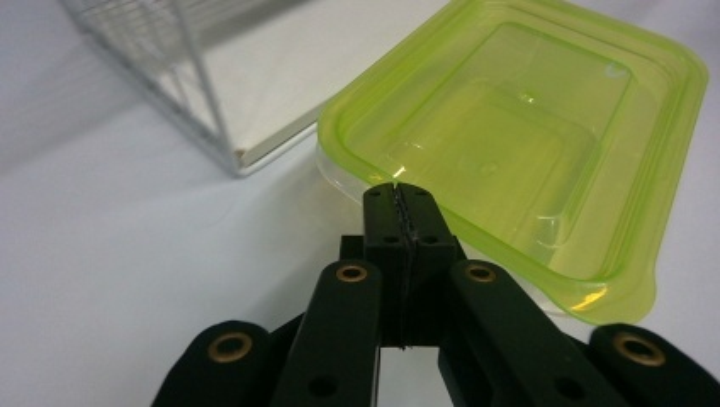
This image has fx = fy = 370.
closer one (point <70, 268>, point <313, 38>):
point <70, 268>
depth reading for point <316, 270>:
15 centimetres
measured depth of point <36, 233>:
15 centimetres
range to point <46, 373>:
12 centimetres
point <398, 373>/point <695, 241> farther from lens:
point <695, 241>
point <70, 268> distance from point <695, 241>:
26 centimetres
